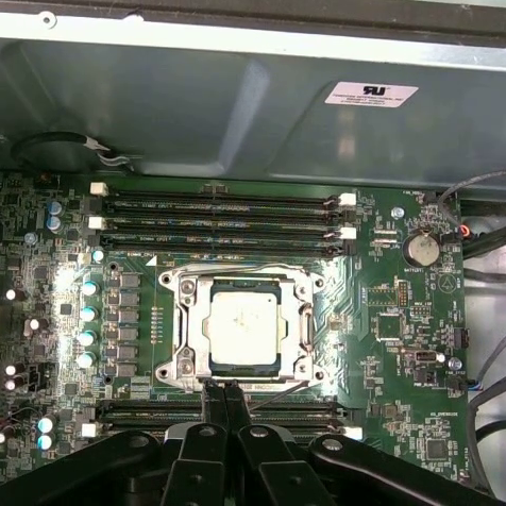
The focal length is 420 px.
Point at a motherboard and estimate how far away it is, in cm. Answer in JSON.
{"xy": [146, 287], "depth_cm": 25.8}
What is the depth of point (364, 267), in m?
0.268
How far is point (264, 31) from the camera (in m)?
0.116
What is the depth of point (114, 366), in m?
0.251
